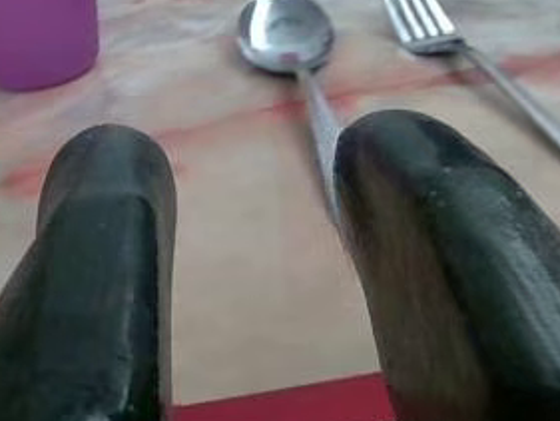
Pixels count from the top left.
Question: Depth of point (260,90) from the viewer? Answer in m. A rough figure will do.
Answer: Roughly 0.33 meters from the viewpoint.

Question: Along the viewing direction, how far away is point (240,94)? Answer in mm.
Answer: It's roughly 326 millimeters from the lens.

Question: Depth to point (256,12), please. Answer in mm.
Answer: Approximately 368 millimeters.

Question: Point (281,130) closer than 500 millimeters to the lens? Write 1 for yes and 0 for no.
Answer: 1

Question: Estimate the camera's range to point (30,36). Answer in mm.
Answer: The depth is 312 millimeters.

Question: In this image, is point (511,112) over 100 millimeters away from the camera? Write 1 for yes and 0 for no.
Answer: 1

